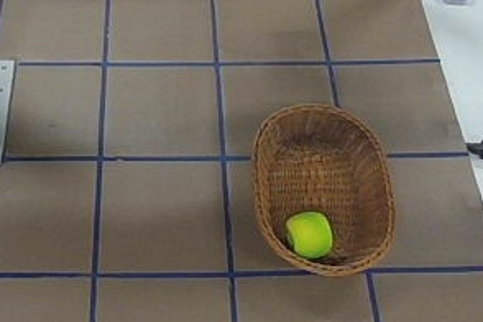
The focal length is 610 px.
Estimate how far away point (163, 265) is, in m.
1.072
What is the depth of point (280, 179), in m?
1.137
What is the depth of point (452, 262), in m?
1.065
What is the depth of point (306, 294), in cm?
104.2
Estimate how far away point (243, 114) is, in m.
1.229
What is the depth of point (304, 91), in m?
1.261
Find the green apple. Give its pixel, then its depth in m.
(309, 234), 0.998 m
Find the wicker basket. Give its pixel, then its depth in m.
(322, 173), 1.141 m
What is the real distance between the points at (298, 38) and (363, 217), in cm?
46.2
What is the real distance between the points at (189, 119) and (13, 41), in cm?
43.7
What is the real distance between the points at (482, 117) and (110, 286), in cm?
88.8
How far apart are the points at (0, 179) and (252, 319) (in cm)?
53.5
